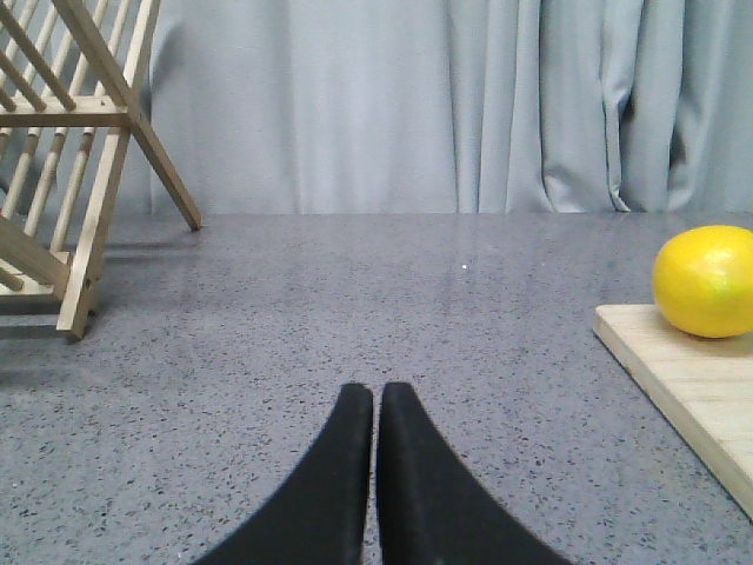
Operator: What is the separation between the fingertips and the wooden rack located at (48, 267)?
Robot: 328 millimetres
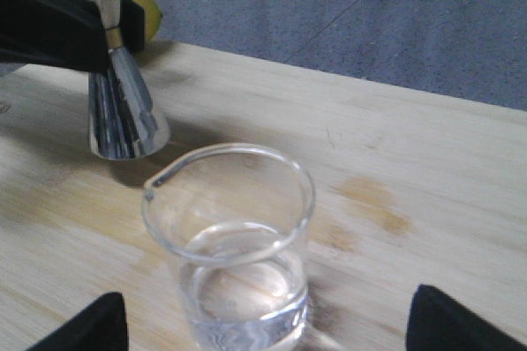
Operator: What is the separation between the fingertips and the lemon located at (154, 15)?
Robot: 283 millimetres
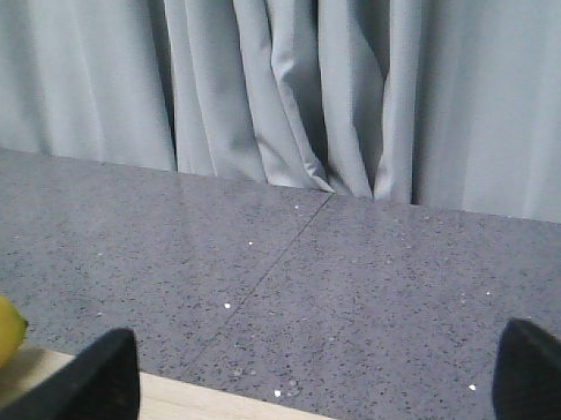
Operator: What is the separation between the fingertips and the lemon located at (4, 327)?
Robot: 272 millimetres
